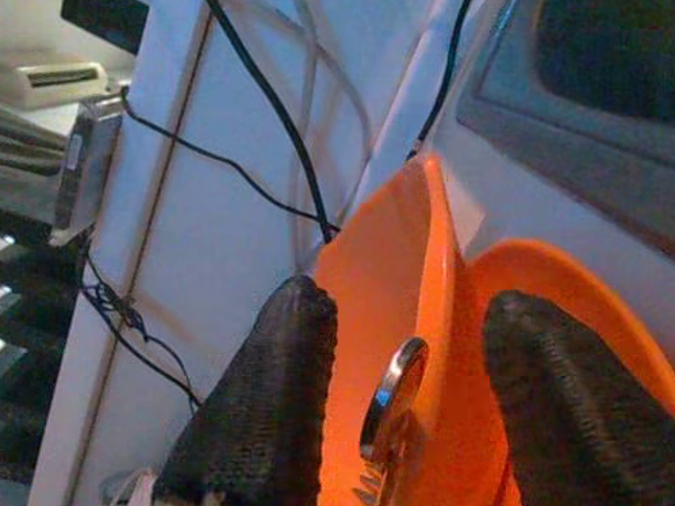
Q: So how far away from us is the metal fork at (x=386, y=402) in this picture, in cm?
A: 10.5 centimetres
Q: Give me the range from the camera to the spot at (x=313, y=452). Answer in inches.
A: 2.8 inches
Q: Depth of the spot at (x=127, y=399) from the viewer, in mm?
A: 583 millimetres
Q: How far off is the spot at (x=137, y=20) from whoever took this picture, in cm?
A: 48.5 centimetres
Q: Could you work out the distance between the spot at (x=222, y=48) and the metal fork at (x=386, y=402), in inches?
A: 15.9 inches
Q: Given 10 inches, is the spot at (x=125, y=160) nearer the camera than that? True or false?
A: false
